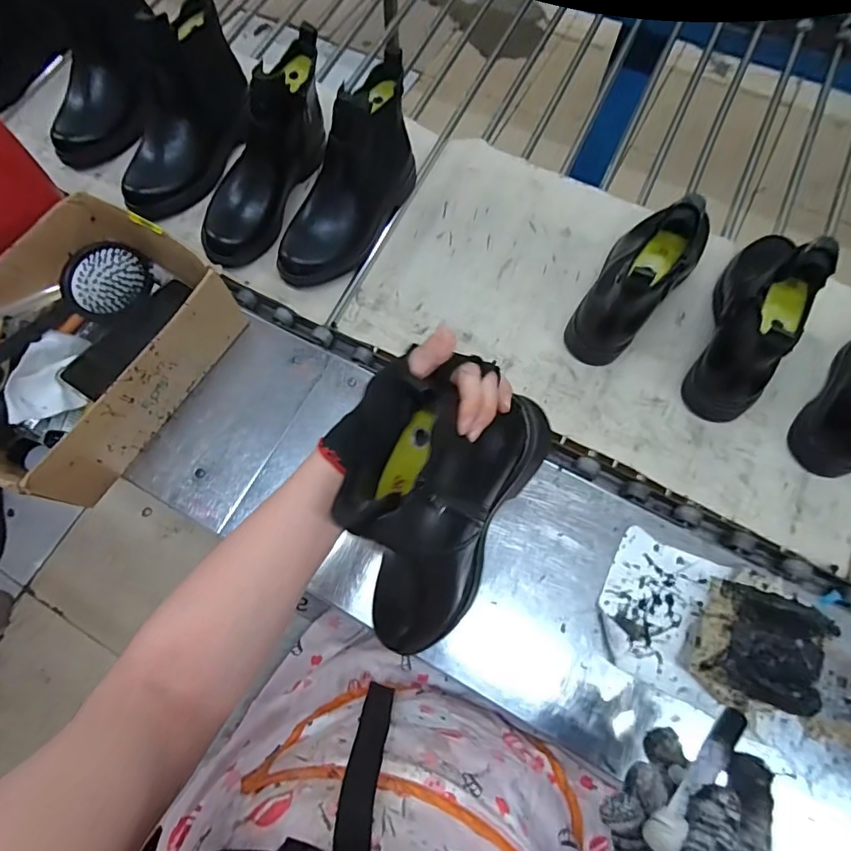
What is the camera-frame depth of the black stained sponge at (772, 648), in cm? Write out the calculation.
Edge pixels: (691, 633), (823, 667)
Actual span across the view: about 11.4 cm
Span in the image = sqrt((823 - 691)^2 + (667 - 633)^2) = 136 px
Focal length: about 510 px
Distance = focal length * actual span / span in the image = 510 * 11.4 / 136 = 42.8 cm
